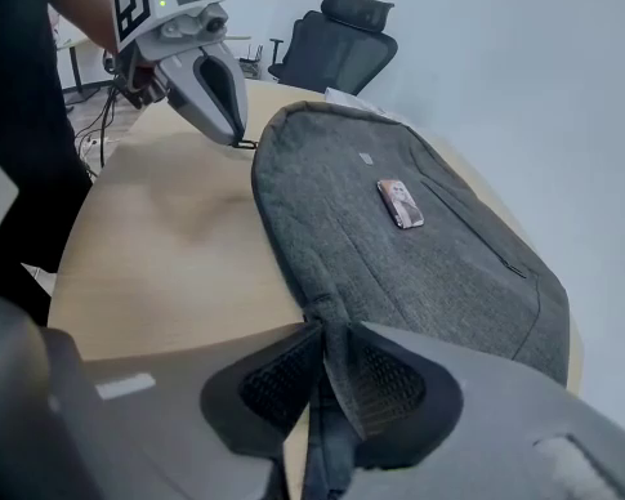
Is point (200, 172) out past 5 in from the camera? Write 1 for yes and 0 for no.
1
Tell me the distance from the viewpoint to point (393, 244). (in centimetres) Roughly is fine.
Approximately 18 cm
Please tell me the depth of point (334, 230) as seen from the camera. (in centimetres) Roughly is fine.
Approximately 19 cm
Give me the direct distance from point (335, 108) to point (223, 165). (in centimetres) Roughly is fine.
Approximately 20 cm
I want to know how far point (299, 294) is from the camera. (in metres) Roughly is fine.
Approximately 0.16 m
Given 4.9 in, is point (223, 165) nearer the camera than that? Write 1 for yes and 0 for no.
0
